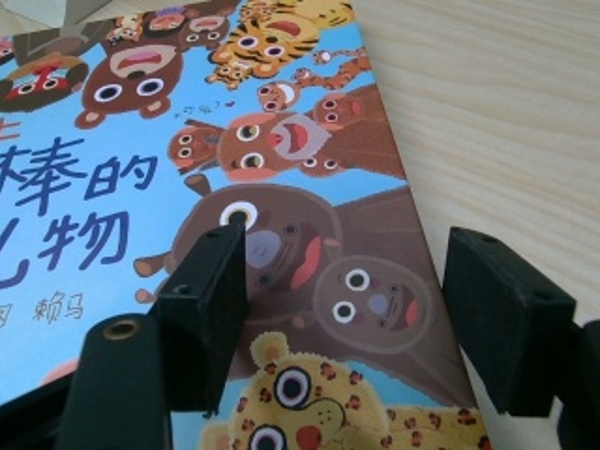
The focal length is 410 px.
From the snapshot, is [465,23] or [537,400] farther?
[465,23]

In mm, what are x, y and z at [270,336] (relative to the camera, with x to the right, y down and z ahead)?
(-7, 28, 102)

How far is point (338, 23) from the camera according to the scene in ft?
0.583

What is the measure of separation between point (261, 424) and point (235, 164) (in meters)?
0.081

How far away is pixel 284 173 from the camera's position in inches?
5.21

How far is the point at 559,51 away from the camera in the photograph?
0.187 meters

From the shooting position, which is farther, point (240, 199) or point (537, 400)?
point (240, 199)

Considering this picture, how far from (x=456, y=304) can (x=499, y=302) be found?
0.081 feet

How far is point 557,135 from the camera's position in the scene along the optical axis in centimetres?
16.0

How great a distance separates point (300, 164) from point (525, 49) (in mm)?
137

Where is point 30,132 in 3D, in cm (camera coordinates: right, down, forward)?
(-10.7, -3.7, 16.2)

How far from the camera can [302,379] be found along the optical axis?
9.6 centimetres

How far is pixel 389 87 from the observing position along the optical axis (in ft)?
0.628

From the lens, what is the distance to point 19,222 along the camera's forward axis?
135 millimetres

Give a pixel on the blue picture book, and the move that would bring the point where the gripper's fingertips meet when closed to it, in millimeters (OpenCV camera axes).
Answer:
(192, 188), offset (-46, -18, 22)

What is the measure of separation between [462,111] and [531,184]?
0.149ft

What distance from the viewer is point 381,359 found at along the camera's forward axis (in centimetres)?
9.6

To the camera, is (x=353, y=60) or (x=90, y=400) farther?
(x=353, y=60)
